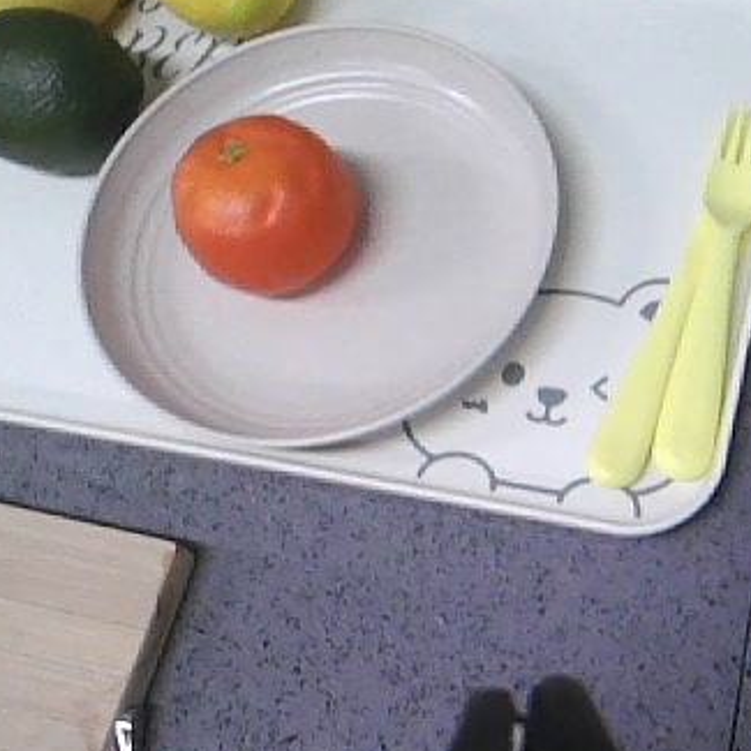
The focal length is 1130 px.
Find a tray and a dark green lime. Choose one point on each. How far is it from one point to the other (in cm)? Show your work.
Tray: pixel (631, 47), depth: about 49.5 cm
Dark green lime: pixel (35, 84), depth: about 46.3 cm
Offset across the image: about 24.6 cm
Depth offset = 49.5 - 46.3 = 3.2 cm
Straight-line distance = sqrt(offset across the image^2 + depth offset^2) = sqrt(24.6^2 + 3.2^2) = 24.8 cm
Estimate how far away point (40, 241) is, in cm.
50.5
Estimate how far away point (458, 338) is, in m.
0.455
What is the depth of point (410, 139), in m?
0.494
